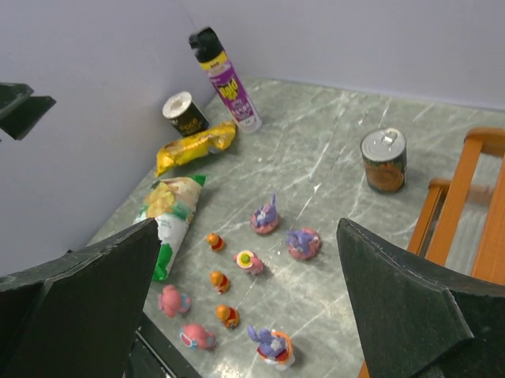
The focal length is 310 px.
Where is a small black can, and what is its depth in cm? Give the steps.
Pixel: (186, 115)
Endpoints: (171, 124), (197, 107)
Span in the image = sqrt((197 - 171)^2 + (124 - 107)^2) = 31 px
True span ≈ 8.9 cm
Depth = focal length * true span / span in the image = 310 * 8.9 / 31 = 89.0 cm
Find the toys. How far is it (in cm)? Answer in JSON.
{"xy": [248, 261], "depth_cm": 56.2}
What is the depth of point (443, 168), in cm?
57.3
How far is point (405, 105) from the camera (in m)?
0.689
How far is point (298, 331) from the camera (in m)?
0.512
